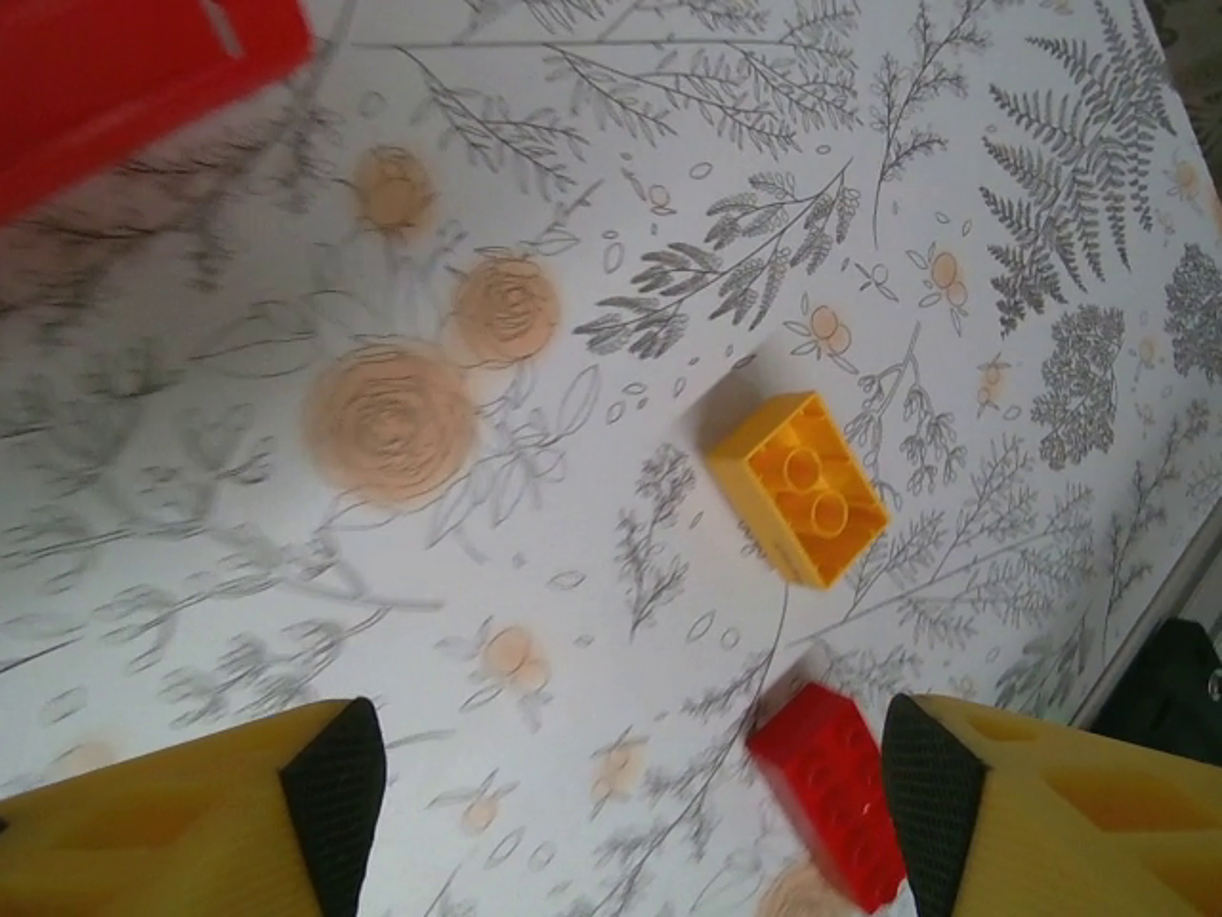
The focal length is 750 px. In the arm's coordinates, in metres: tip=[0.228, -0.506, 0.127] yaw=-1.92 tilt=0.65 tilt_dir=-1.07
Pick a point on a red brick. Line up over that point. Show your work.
Red brick: at (829, 795)
Spot straight below the gripper: (444, 607)
Error right in the picture ≈ 0.108 m
Error up in the picture ≈ -0.062 m
Picture right, in the arm's axes = (cos(yaw), sin(yaw)) = (cos(-1.92), sin(-1.92)) = (-0.342, -0.940)
Picture up, in the arm's axes = (-sin(yaw), cos(yaw)) = (0.940, -0.342)
Move = error right × picture right + error up × picture up = 0.108 × (-0.342, -0.940) + (-0.062) × (0.940, -0.342) = (-0.095, -0.080) m
New position = tip + move = (0.228, -0.506) + (-0.095, -0.080) = (0.133, -0.586) m
Length of the move = √((-0.095)² + (-0.080)²) = 0.124 m
Lined up before the move (within 0.02 m)? 0.124 ≥ 0.02, so no
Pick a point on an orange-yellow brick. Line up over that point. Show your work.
Orange-yellow brick: at (799, 490)
Spot straight below the gripper: (444, 607)
Error right in the picture ≈ 0.093 m
Error up in the picture ≈ 0.028 m
Picture right, in the arm's axes = (cos(yaw), sin(yaw)) = (cos(-1.92), sin(-1.92)) = (-0.342, -0.940)
Picture up, in the arm's axes = (-sin(yaw), cos(yaw)) = (0.940, -0.342)
Move = error right × picture right + error up × picture up = 0.093 × (-0.342, -0.940) + 0.028 × (0.940, -0.342) = (-0.005, -0.097) m
New position = tip + move = (0.228, -0.506) + (-0.005, -0.097) = (0.223, -0.603) m
Length of the move = √((-0.005)² + (-0.097)²) = 0.097 m
Lined up before the move (within 0.02 m)? 0.097 ≥ 0.02, so no
